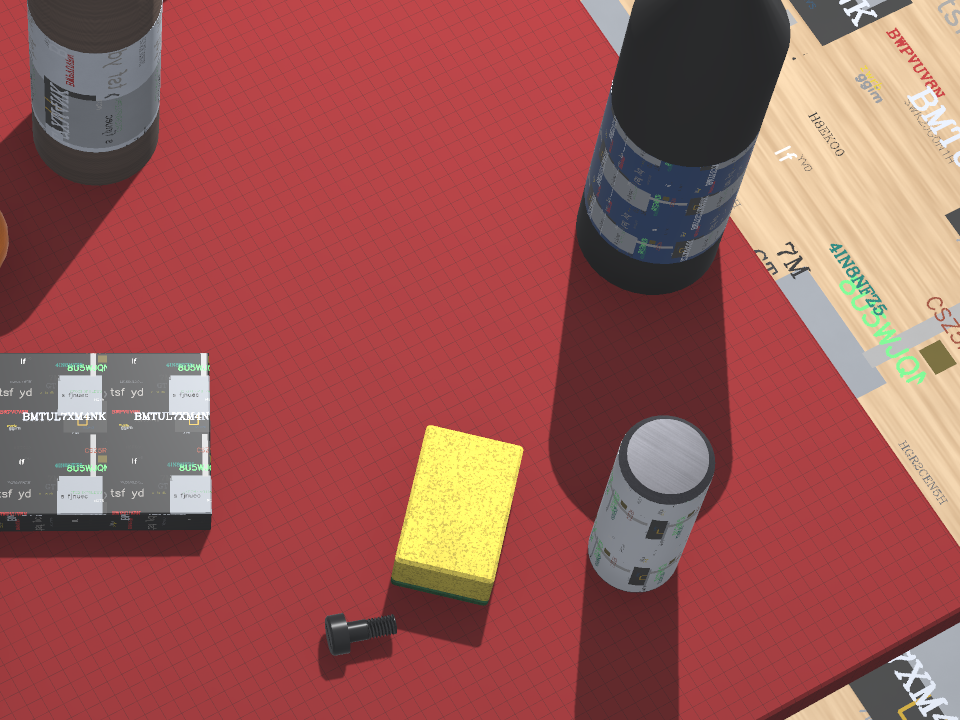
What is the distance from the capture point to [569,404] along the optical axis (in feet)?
6.246

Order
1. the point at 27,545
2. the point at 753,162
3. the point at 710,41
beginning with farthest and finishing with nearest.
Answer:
the point at 753,162 > the point at 27,545 > the point at 710,41

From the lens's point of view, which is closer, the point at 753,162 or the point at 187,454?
the point at 187,454

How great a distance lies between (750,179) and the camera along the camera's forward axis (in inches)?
106.05

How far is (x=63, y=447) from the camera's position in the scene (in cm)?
183.2

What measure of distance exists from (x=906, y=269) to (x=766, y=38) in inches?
38.07

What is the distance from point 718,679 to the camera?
1836mm

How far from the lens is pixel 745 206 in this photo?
268.2 centimetres

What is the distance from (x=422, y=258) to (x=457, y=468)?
0.160m

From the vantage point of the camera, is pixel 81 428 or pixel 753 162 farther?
pixel 753 162

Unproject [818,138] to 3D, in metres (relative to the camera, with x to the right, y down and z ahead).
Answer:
(0.286, -0.187, 2.718)

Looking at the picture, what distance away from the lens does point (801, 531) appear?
188.3cm

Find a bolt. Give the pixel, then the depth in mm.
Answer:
(355, 631), 1808 mm

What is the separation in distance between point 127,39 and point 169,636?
33.6 cm

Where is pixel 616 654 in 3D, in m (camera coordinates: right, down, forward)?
(0.078, 0.168, 1.836)

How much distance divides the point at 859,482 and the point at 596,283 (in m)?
0.198

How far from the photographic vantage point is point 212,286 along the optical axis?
6.281ft

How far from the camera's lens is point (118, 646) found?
180.8cm
